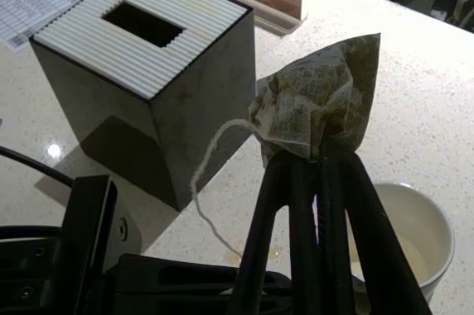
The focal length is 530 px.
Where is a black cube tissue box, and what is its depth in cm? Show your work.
Location: (144, 54)
Edges: (62, 14), (228, 120)
Span in the image = sqrt((228 - 62)^2 + (120 - 14)^2) = 197 px
Physical span: about 16.6 cm
Distance = focal length * physical span / span in the image = 530 * 16.6 / 197 = 44.7 cm
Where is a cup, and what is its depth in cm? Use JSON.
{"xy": [420, 221], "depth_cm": 40.4}
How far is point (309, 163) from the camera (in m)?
0.12
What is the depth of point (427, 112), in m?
0.57
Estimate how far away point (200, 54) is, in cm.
41.4
